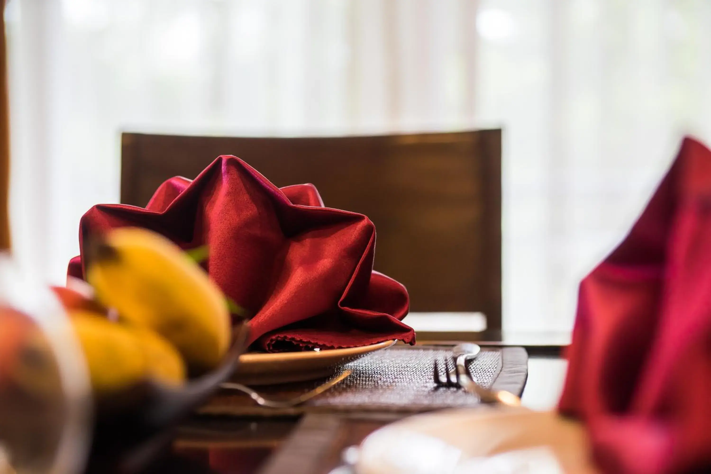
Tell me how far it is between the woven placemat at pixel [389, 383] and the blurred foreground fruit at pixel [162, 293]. Around 246 millimeters, point to point.
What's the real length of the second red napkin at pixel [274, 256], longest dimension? It's 272 millimeters long.
